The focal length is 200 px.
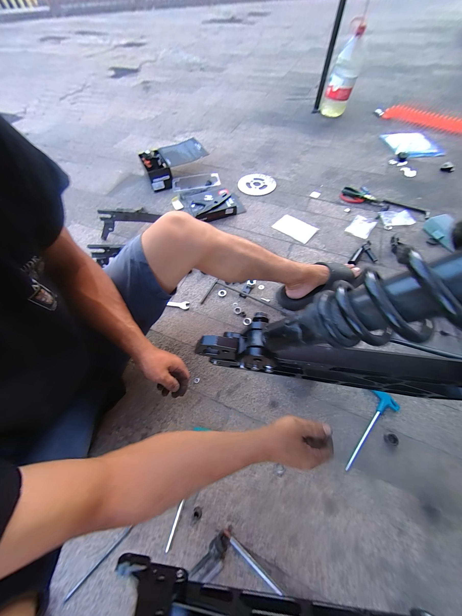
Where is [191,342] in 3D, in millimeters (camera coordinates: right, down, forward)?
(-110, 97, 558)

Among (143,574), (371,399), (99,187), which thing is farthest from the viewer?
(99,187)

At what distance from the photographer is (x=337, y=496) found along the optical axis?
39.1 centimetres

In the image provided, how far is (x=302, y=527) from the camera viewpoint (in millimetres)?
374

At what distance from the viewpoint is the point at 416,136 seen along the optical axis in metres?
1.104

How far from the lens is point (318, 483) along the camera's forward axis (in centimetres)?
39.9

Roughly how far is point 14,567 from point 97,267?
1.187ft

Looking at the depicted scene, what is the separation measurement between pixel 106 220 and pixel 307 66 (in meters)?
2.256

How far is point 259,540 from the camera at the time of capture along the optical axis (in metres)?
0.366

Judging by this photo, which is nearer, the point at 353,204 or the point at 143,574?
the point at 143,574

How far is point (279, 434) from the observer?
300mm

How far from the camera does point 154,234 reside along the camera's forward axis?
1.242 ft

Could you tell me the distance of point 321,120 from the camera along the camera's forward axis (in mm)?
1221

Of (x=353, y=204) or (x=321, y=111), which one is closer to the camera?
(x=353, y=204)

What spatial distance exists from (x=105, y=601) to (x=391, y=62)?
127.85 inches

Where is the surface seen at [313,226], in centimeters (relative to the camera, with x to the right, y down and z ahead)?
(31.7, -31.3, 76.7)

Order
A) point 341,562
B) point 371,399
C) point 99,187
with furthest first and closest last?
point 99,187, point 371,399, point 341,562

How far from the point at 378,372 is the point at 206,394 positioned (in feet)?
1.239

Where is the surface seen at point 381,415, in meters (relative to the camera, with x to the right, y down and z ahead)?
(0.343, 0.245, 0.453)

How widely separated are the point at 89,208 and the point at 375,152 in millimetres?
1408

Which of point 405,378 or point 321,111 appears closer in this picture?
point 405,378

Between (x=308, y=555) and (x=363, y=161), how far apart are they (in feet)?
4.604

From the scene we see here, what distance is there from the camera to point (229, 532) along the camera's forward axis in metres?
0.369
